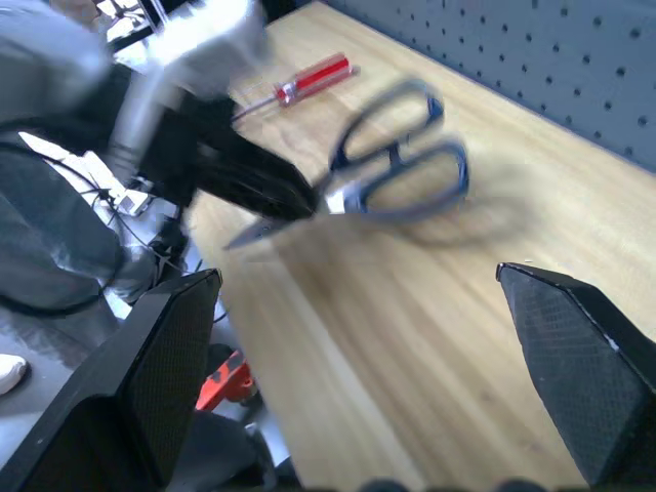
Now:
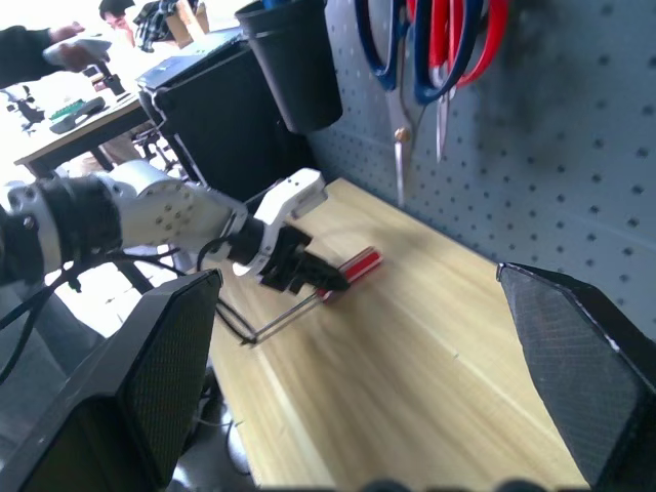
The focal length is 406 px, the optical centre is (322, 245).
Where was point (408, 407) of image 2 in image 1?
[369, 211]
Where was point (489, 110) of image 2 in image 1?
out of view
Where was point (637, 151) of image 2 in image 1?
out of view
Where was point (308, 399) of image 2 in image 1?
hidden
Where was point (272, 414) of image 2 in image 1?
[225, 219]
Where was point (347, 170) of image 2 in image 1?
out of view
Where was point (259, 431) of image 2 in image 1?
[211, 233]
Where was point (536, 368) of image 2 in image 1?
on the gripper
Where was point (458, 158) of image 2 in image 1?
out of view
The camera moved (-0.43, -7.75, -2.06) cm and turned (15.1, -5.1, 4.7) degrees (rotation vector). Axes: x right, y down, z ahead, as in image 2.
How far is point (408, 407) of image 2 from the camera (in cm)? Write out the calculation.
Same point in image 1: (369, 211)
Lens distortion: small
Corrected for the turn = (369, 211) rotated by (-15.1, 5.1, -4.7) degrees = (408, 314)
Parallax in y = 314 − 407 = -93 px
Pixels from centre = 314 − 245 = 69 px
Depth = (focal length × move down − pixels from centre × move ahead) / parallax = (406 × (-7.75) − 69 × (-2.06)) / (-93) = (-3146.5 − (-142.14)) / (-93) = -3004.36 / (-93) = 32.3 cm
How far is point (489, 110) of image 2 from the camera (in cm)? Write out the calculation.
Same point in image 1: out of view, so can't triangulate
Depth by eye ≈ 29.5 cm
